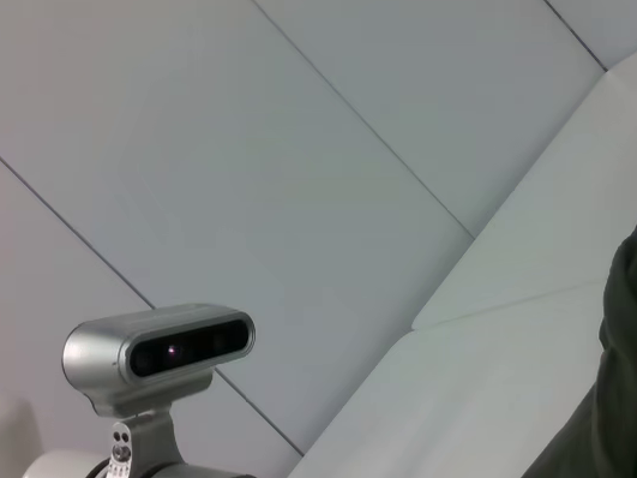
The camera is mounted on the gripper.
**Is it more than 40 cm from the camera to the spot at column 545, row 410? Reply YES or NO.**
YES.

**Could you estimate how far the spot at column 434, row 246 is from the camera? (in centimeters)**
About 98.9 cm.

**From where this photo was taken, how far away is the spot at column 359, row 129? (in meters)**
About 0.971 m.

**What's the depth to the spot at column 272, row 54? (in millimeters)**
About 938 mm.

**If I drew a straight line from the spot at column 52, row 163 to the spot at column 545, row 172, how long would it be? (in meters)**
About 0.636 m.

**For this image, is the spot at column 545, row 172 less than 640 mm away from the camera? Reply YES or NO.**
NO.

